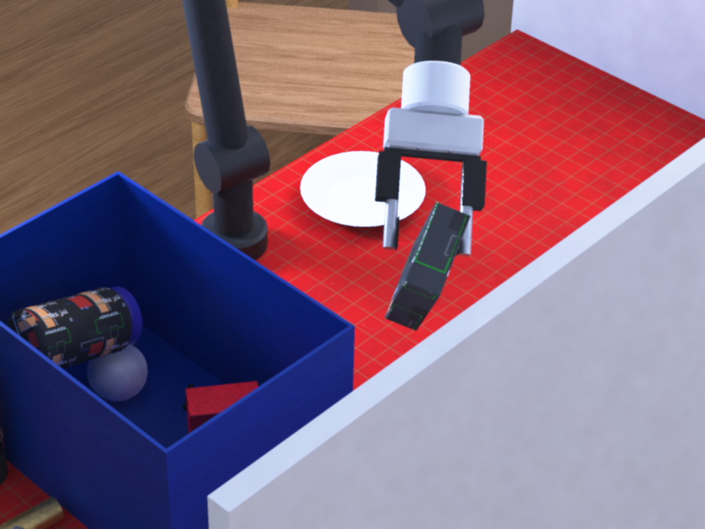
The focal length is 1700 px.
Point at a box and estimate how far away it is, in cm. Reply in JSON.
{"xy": [427, 266], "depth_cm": 170.6}
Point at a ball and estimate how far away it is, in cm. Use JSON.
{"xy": [118, 374], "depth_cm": 193.6}
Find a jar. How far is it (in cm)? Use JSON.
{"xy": [81, 325], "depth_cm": 186.1}
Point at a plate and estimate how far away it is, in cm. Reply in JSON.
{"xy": [353, 189], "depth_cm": 230.5}
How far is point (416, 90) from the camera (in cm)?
181.5
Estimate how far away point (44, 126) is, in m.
3.952
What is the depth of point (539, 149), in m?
2.394
